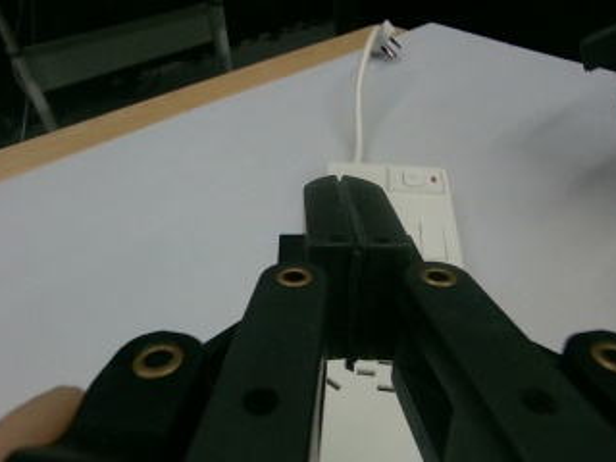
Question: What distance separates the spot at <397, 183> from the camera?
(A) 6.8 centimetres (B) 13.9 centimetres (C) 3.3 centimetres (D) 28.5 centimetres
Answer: D

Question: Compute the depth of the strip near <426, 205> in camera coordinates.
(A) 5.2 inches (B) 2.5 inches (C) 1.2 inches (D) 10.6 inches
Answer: D

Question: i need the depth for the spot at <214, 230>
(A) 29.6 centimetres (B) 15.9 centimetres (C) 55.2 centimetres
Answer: A

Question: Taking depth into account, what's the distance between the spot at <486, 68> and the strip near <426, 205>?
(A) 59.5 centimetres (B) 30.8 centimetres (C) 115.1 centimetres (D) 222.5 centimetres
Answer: B

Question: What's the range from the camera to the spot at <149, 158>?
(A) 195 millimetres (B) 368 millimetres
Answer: B

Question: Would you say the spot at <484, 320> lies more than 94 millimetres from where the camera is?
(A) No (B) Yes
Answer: A

